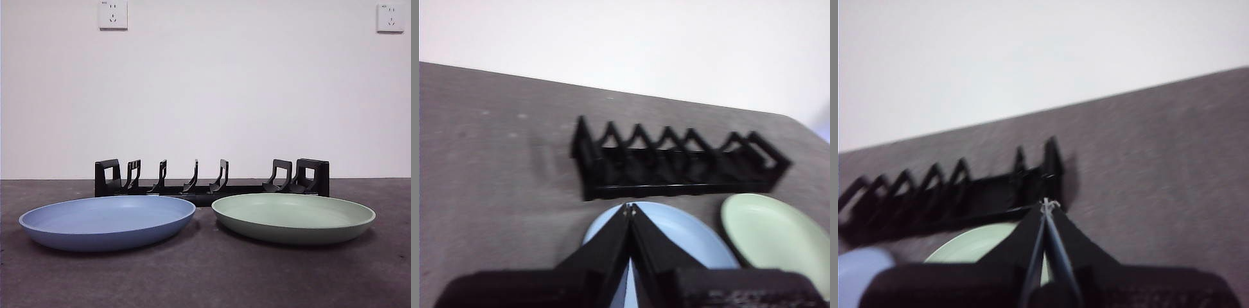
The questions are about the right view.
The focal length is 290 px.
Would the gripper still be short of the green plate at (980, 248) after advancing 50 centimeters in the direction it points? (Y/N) N
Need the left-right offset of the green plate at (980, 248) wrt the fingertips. left: 0.10 meters
